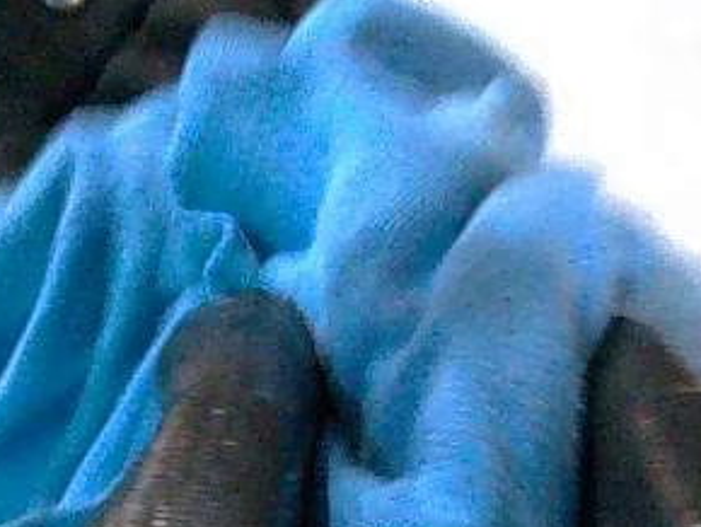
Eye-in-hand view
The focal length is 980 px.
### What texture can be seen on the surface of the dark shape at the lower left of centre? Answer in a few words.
Fine lines running across it

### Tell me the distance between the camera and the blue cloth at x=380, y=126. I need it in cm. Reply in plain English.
Depth: 10.4 centimetres.

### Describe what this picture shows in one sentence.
A crumpled blue cloth fills most of the view, with two dark, rounded finger-like shapes, probably the gripper's, at the bottom.

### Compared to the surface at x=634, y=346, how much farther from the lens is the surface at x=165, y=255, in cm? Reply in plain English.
About 3.6 centimetres further away.

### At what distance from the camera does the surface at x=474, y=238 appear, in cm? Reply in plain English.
It's 9.0 centimetres away.

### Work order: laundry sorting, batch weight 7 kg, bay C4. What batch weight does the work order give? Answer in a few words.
7 kg

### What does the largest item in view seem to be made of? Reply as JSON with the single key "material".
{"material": "fabric"}

